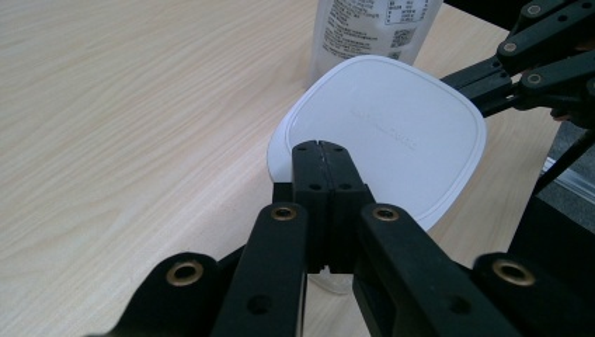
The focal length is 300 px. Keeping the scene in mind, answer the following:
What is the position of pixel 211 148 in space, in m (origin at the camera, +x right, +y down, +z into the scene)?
(-0.072, -0.017, 0.260)

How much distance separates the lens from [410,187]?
0.11m

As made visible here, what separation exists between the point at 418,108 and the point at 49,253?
9.50 inches

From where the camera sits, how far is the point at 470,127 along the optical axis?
12.9cm

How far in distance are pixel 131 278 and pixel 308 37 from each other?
12.34 inches

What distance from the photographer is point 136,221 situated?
21.7cm

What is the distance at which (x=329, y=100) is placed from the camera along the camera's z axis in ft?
0.45

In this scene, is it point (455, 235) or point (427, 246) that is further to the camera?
point (455, 235)

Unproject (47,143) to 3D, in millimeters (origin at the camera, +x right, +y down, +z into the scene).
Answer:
(-204, -20, 247)

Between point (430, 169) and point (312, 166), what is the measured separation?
0.185ft

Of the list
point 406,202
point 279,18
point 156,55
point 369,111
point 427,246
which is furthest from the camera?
point 279,18

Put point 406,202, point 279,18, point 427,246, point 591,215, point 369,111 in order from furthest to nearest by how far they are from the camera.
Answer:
1. point 591,215
2. point 279,18
3. point 369,111
4. point 406,202
5. point 427,246

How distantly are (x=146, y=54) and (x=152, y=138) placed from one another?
0.395 feet

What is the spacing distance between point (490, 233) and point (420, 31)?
0.17m

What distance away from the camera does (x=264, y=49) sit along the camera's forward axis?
0.35 meters

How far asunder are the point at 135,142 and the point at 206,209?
9.2cm

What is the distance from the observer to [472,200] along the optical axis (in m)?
0.26

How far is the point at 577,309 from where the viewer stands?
50 mm

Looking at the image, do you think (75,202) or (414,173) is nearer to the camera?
(414,173)

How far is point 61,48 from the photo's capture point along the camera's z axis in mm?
315

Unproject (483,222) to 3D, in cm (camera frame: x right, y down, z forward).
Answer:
(15.2, 4.4, 24.4)

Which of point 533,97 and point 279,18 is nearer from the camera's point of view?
point 533,97

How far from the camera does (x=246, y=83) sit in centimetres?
31.0
